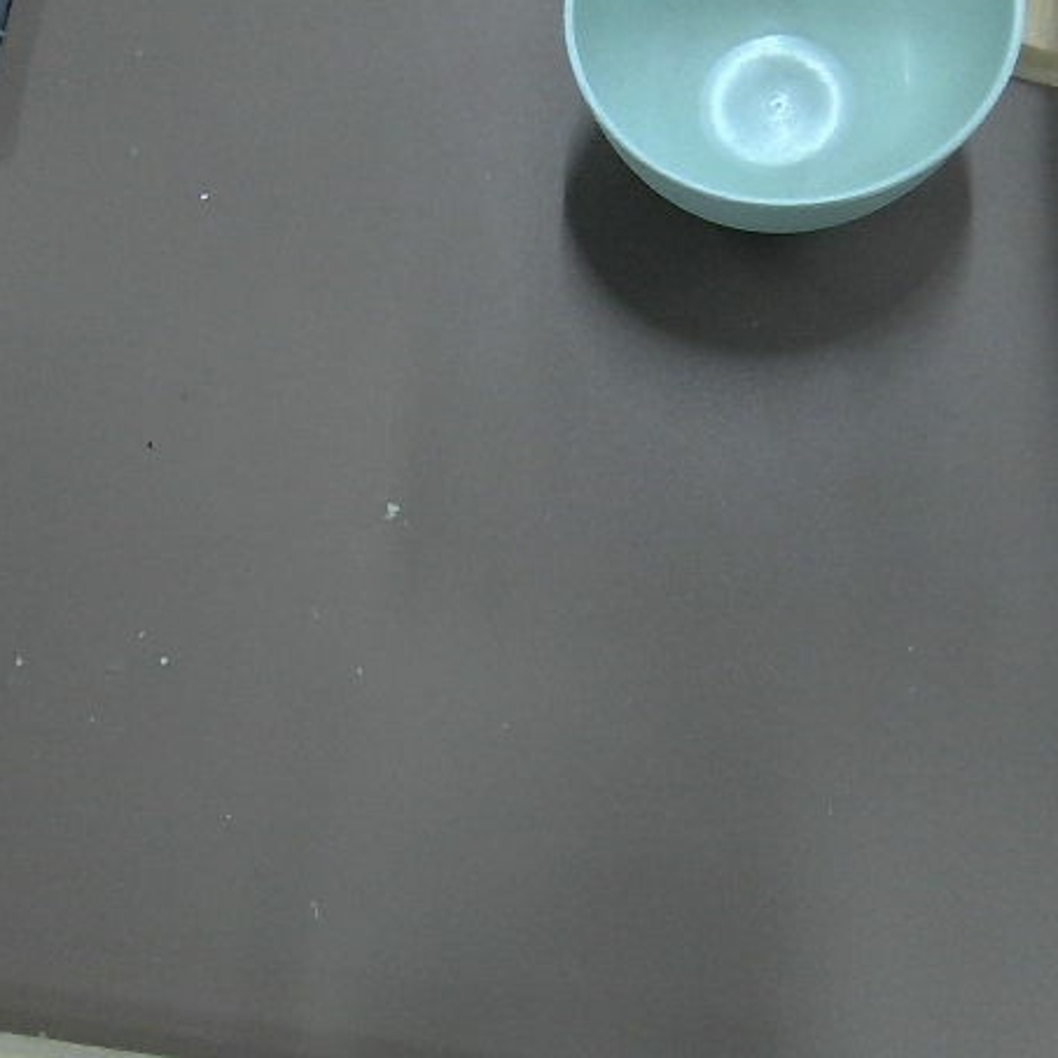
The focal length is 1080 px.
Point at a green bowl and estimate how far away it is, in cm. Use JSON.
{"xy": [781, 82], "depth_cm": 36.7}
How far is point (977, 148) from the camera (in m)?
0.365
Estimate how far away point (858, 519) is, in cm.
34.1
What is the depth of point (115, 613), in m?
0.357
